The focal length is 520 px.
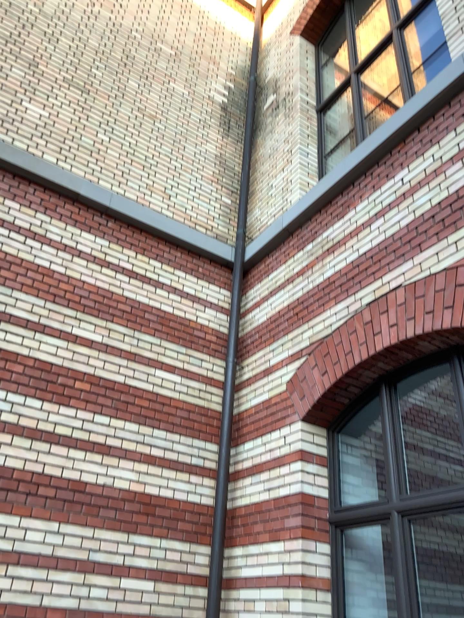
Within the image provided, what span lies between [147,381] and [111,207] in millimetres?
1628

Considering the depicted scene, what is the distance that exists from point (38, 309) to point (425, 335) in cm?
277

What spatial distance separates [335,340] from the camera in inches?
145

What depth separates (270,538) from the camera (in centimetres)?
351

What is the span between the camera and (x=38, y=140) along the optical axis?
4637 mm

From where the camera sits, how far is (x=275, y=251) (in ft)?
16.1

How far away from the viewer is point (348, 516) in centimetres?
322

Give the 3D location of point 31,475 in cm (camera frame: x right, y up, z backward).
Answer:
(-133, -115, -344)

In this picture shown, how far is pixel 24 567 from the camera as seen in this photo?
3.19 metres

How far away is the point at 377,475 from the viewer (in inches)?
149

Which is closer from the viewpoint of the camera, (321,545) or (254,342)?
(321,545)

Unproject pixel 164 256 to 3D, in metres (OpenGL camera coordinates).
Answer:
(-0.63, 0.44, -4.84)

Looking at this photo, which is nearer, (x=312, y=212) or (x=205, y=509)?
(x=205, y=509)

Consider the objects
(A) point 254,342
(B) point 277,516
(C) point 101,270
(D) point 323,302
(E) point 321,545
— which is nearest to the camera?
(E) point 321,545

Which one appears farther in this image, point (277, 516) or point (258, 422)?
point (258, 422)

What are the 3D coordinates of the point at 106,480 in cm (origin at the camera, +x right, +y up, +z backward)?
(-90, -128, -371)

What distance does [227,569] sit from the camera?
3.74 m

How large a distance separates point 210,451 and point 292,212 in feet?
7.46

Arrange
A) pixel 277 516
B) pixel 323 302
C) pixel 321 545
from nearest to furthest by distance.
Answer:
pixel 321 545, pixel 277 516, pixel 323 302

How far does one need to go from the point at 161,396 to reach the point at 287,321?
3.97 feet

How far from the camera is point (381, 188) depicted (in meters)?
3.79

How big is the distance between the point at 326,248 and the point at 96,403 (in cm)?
217

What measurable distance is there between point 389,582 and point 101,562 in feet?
6.06
